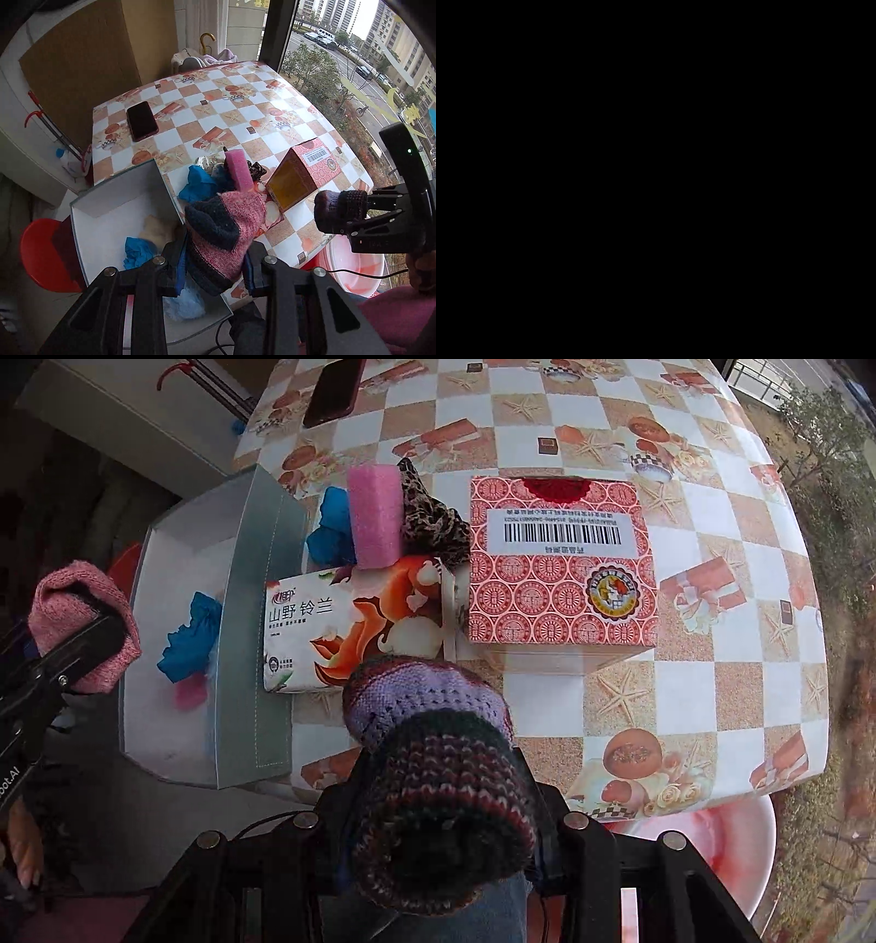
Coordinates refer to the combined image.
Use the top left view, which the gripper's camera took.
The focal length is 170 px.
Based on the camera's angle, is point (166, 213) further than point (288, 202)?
Yes

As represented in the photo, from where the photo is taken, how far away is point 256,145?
1.387ft

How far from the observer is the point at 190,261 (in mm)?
88

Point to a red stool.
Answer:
(41,251)

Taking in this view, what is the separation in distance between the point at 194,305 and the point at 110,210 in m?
0.275

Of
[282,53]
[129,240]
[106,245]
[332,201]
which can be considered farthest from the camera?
[282,53]

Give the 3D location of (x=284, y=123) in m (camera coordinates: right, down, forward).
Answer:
(0.219, -0.194, 0.464)

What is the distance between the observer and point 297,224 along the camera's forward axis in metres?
0.336

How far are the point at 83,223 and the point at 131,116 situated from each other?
34.6 centimetres

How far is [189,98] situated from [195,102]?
0.028 m

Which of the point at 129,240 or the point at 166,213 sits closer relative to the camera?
the point at 129,240

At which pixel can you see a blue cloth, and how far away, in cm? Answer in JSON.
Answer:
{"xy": [139, 251], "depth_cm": 25.0}

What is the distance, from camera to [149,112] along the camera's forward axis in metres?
0.451

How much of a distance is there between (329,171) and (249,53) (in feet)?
12.888

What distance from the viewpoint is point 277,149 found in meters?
0.420

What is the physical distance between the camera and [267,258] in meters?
0.078

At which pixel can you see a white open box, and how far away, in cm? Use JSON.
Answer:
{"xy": [114, 199], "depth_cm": 31.6}

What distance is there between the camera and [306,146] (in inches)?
9.52

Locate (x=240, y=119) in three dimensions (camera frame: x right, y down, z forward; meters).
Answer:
(0.080, -0.195, 0.460)

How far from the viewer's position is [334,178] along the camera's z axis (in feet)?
1.288
